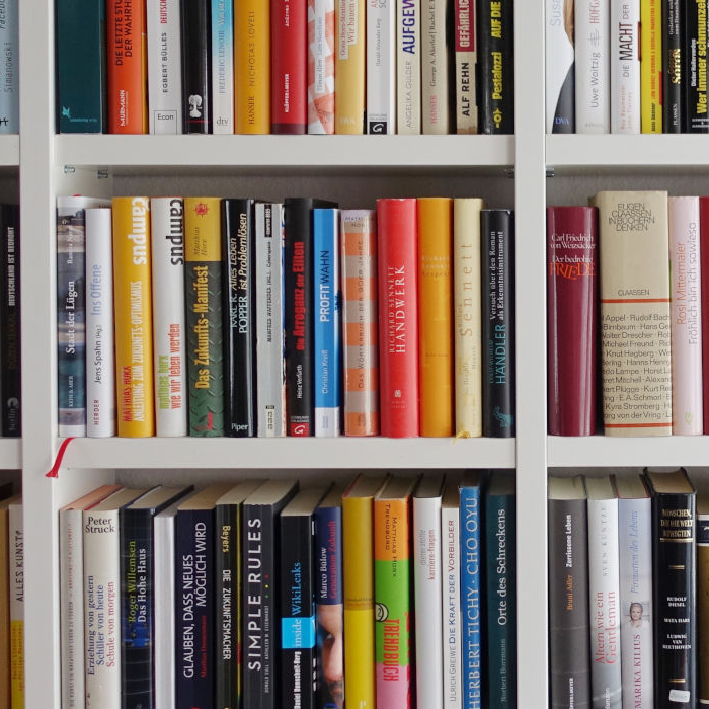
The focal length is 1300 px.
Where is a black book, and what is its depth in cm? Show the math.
Location: (238, 321)
Edges: (236, 199), (240, 438)
Apparent span = √((240 − 236)² + (438 − 199)²) = 239 px
Real span ≈ 21.4 cm
Depth = focal length × real span / apparent span = 1300 × 21.4 / 239 = 116.4 cm
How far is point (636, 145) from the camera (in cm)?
114.9
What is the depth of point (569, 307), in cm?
115.8
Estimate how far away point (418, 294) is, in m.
1.163
